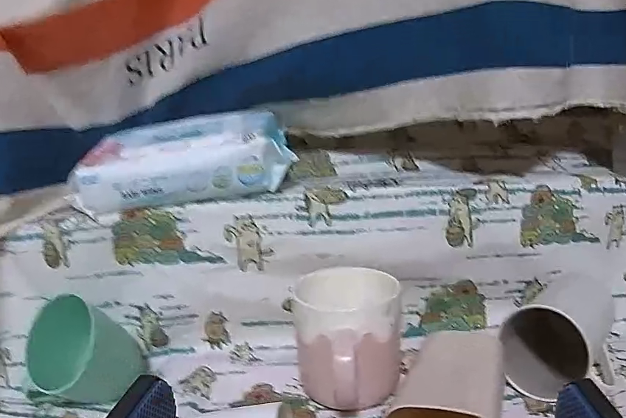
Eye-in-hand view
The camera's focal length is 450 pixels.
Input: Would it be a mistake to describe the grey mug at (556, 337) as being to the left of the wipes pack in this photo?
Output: yes
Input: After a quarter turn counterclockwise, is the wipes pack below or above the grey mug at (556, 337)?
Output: below
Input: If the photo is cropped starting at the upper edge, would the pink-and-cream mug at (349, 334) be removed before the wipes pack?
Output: no
